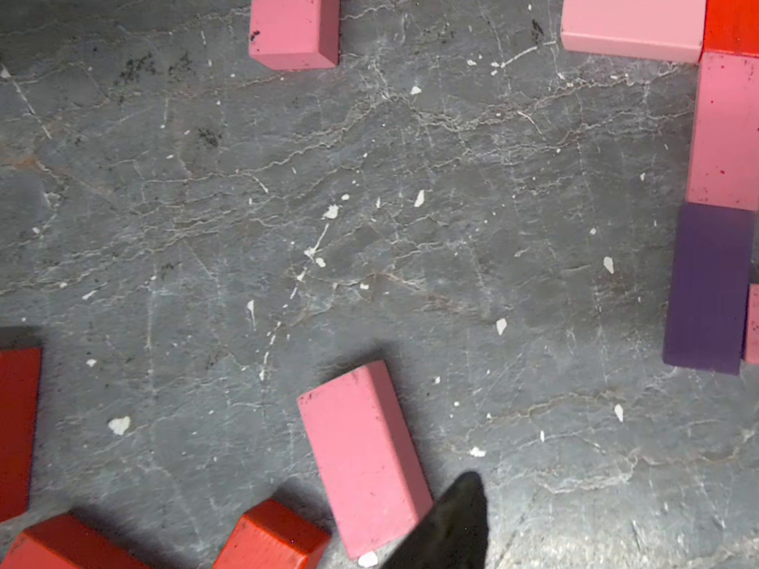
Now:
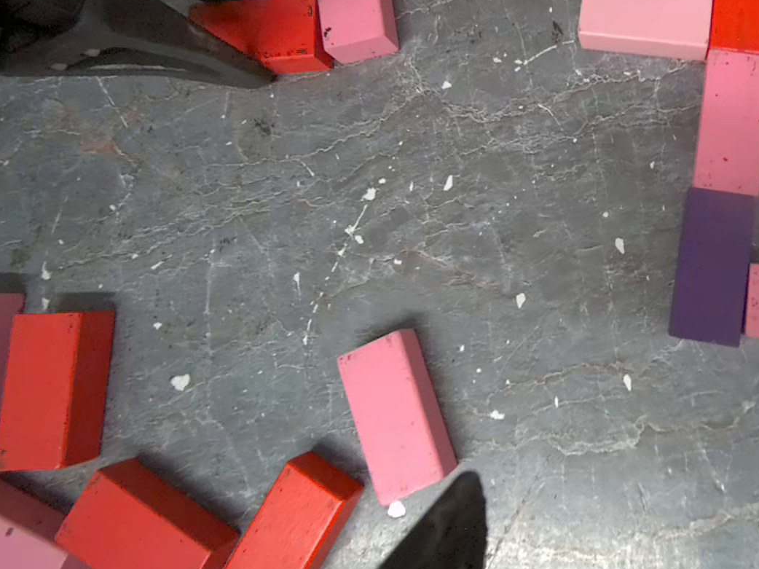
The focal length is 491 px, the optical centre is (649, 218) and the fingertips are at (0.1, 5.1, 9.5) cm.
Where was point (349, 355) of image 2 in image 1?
[311, 394]
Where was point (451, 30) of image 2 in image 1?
[420, 30]
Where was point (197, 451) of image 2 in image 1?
[141, 502]
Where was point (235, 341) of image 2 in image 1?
[182, 378]
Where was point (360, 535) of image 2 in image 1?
out of view
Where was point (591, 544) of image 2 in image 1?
out of view
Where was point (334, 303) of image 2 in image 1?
[294, 333]
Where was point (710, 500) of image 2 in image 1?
[709, 537]
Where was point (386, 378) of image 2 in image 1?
[354, 417]
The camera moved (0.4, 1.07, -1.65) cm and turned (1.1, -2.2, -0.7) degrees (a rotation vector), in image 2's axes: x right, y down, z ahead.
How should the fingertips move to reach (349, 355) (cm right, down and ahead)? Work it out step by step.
Match in image 1: (311, 394)
Lens distortion: small
Without the rotation = (311, 394) rotated by (-1.1, 2.2, 0.7) degrees = (334, 396)
Parallax in y = 396 - 355 = 41 px
Pixels from centre = 396 - 218 = 178 px
Depth = (focal length * move down - pixels from centre * move ahead) / parallax = (491 * 1.07 - 178 * (-1.65)) / 41 = (525.37 - (-293.7)) / 41 = 819.07 / 41 = 20.0 cm
Right of the camera: about -12.2 cm
Down from the camera: about 5.2 cm
From the fingertips = (right, down, depth) - fingertips = (-12.2, 5.2, 20.0) - (0.1, 5.1, 9.5) = (-12.3, 0.1, 10.5) cm
Is that point where the fingertips would close? no
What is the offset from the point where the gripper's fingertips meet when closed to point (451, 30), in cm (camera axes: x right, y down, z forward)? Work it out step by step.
Match in image 1: (420, 30)
Lens distortion: small, but non-square pixels can throw off triangulation
Depth by eye: about 24.1 cm
Right of the camera: about -9.7 cm
Down from the camera: about -8.6 cm
From the fingertips = (right, down, depth) - fingertips = (-9.7, -8.6, 24.1) - (0.1, 5.1, 9.5) = (-9.8, -13.7, 14.6) cm
Is that point where the fingertips would close? no
